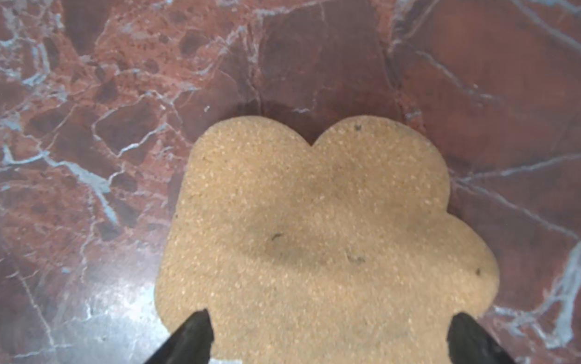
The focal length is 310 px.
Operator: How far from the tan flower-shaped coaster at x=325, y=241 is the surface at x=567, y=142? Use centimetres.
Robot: 9.4 cm
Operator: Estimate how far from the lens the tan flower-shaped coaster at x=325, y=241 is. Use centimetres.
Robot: 11.8 cm
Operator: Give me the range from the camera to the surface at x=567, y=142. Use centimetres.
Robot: 10.2 cm
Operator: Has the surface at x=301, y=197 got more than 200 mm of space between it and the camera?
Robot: no
